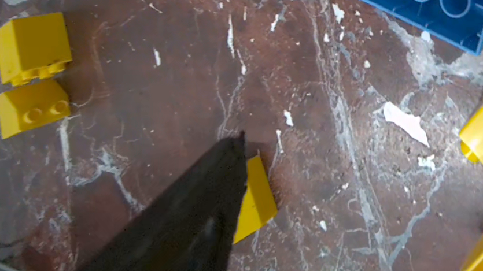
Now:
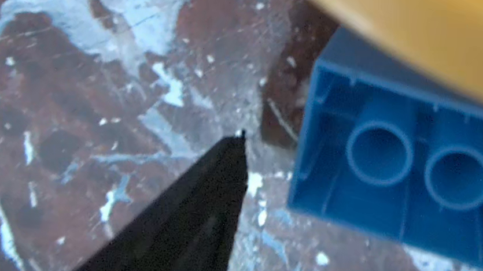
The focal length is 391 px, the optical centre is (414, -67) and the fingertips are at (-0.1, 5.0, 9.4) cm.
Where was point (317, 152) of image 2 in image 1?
out of view
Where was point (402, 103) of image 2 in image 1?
out of view
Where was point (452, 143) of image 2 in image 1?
out of view
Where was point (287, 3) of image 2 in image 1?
out of view
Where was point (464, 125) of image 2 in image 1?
out of view
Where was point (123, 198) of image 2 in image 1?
[282, 19]
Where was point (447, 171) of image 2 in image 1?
out of view
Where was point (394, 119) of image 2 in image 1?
out of view
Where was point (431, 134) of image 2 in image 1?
out of view
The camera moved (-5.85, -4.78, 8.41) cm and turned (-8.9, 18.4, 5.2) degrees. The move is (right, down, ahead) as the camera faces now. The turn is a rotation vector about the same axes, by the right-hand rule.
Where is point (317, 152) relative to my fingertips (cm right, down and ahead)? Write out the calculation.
Match in image 1: out of view, so can't triangulate
Depth: about 8.2 cm
Right of the camera: about -2.0 cm
Down from the camera: about 4.3 cm
From the fingertips = (right, down, depth) - fingertips = (-2.0, 4.3, 8.2) - (-0.1, 5.0, 9.4) = (-1.9, -0.7, -1.2) cm
If I closed now, would that point be between the fingertips? maybe
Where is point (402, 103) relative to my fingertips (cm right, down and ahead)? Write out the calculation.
Match in image 1: out of view, so can't triangulate
Depth: about 8.0 cm
Right of the camera: about -0.2 cm
Down from the camera: about 3.2 cm
From the fingertips = (right, down, depth) - fingertips = (-0.2, 3.2, 8.0) - (-0.1, 5.0, 9.4) = (-0.1, -1.8, -1.4) cm
If I closed now, would that point be between the fingertips? no
